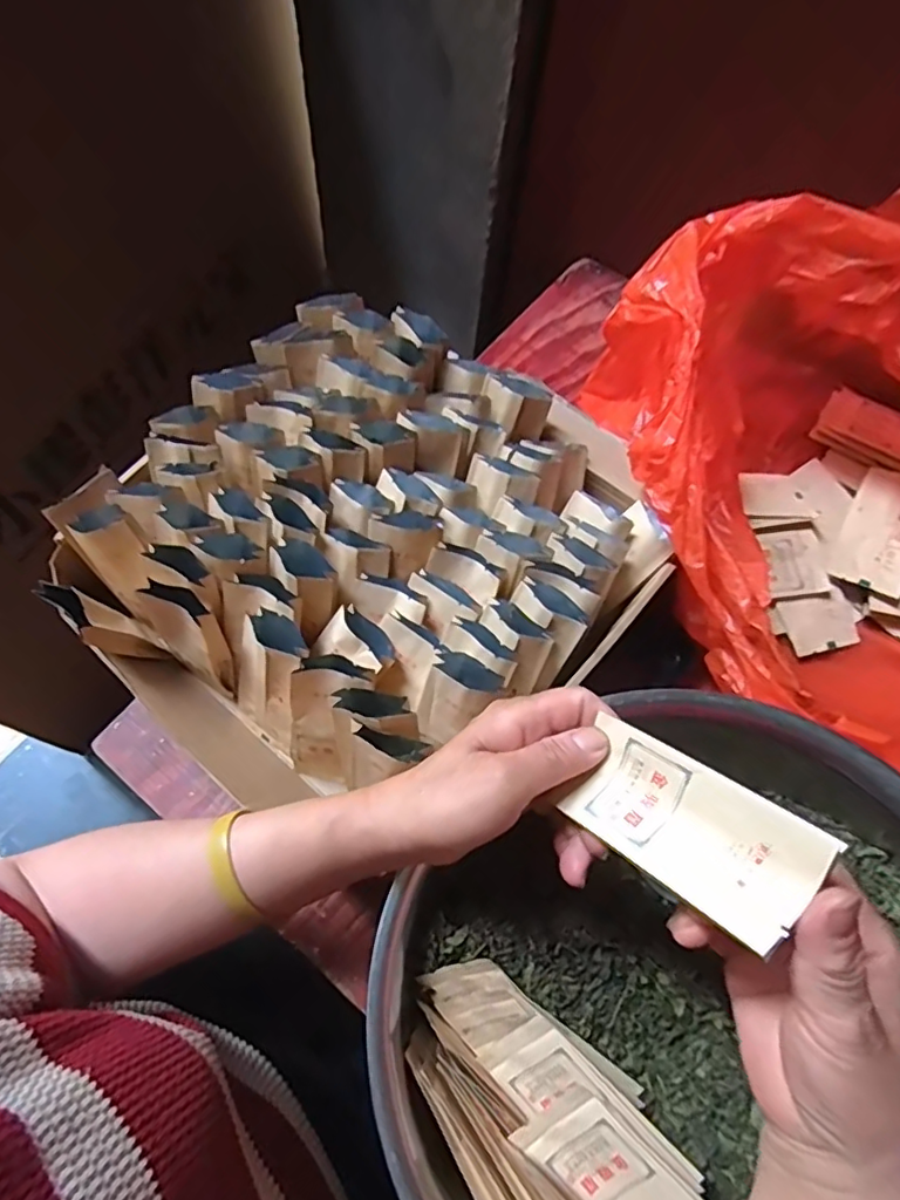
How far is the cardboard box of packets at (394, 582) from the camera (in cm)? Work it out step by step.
Edge pixels: (188, 753), (568, 404)
Physical size ≈ 37.2 cm
Apparent size = √((568 − 188)² + (753 − 404)²) = 516 px
Focal length ≈ 660 px
Distance = focal length × physical size / apparent size = 660 × 37.2 / 516 = 47.6 cm
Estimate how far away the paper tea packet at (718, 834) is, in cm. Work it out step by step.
Edge pixels: (594, 724), (834, 865)
Physical size ≈ 11.7 cm
Apparent size = √((834 − 594)² + (865 − 724)²) = 278 px
Distance = focal length × physical size / apparent size = 660 × 11.7 / 278 = 27.8 cm
